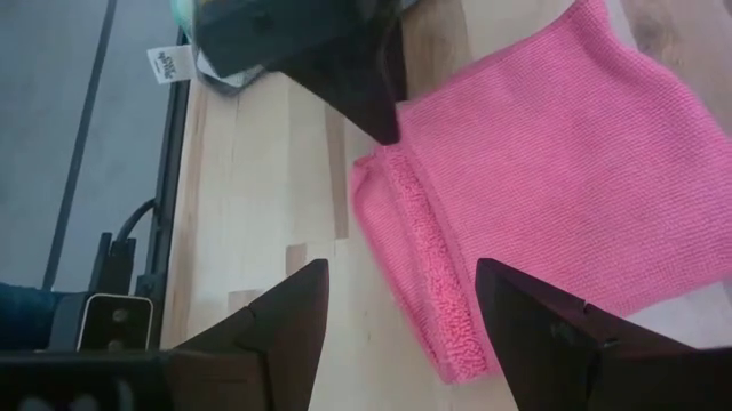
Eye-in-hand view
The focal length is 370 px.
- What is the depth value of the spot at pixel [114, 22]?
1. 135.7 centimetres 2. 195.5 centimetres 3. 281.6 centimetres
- 2
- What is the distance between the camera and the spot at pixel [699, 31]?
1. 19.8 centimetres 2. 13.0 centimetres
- 1
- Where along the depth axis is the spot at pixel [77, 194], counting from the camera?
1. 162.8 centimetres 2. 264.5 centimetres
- 1
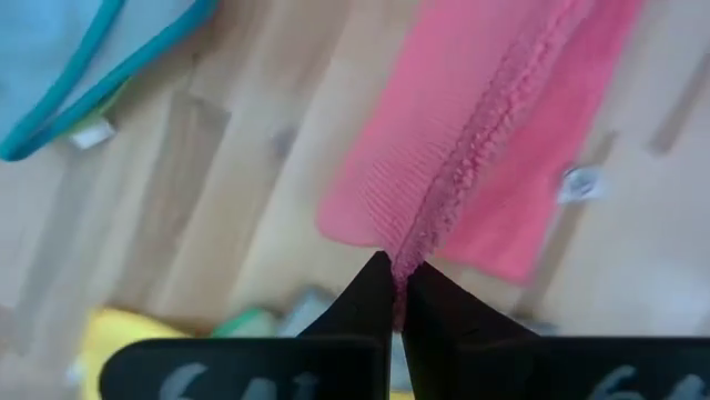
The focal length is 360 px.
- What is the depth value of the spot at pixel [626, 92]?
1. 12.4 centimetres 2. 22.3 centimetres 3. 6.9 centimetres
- 2
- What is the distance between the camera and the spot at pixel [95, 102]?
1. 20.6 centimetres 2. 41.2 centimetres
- 1
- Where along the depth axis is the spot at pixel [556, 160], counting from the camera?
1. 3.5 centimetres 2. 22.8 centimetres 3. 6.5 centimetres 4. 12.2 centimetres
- 2
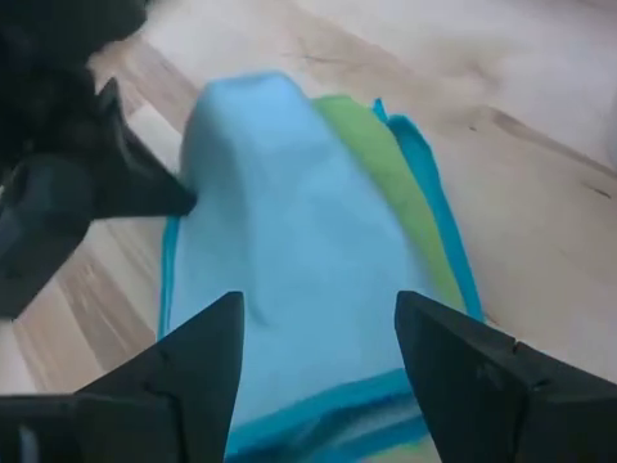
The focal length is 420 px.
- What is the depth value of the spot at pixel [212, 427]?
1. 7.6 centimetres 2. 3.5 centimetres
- 1
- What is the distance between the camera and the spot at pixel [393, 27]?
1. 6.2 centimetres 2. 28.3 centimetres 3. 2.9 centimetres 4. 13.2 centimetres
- 2
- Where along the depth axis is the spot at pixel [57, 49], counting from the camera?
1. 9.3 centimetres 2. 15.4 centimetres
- 2
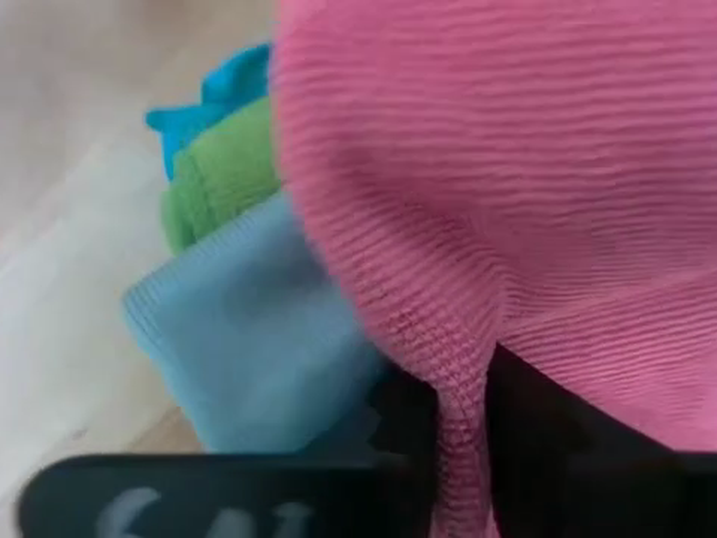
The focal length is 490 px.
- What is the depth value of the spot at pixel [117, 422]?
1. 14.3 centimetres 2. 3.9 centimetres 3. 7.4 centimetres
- 1
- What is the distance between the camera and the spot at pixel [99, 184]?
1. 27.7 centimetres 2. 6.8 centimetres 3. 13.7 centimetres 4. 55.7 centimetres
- 3
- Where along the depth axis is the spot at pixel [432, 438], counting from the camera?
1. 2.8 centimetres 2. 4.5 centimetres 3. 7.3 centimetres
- 3
